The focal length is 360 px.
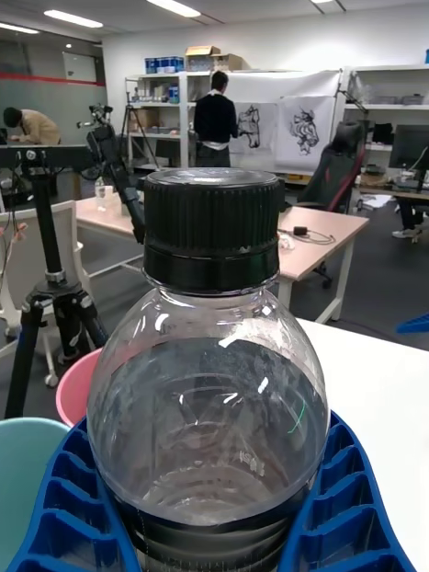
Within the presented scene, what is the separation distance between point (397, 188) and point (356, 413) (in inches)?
126.25

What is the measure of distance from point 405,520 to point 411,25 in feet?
23.294

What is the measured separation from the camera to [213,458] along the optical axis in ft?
0.358

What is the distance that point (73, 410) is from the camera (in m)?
0.409

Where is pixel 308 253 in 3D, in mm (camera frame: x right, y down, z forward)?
(434, -151, 1673)

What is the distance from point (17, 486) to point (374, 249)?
4.048 metres

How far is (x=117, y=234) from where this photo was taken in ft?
6.670

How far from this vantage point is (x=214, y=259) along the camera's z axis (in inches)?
4.16

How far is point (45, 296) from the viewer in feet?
2.664

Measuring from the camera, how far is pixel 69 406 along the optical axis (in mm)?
404

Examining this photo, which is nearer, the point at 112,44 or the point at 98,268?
the point at 98,268

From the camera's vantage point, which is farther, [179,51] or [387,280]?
[179,51]

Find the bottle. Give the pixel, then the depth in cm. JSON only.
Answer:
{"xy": [209, 399], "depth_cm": 11.0}

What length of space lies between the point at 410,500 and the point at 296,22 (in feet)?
24.166

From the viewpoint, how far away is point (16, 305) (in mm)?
1800

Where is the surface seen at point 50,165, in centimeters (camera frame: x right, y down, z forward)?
(-32.6, -23.9, 71.4)

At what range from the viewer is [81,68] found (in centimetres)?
714.7

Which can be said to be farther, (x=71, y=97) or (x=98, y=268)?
(x=71, y=97)
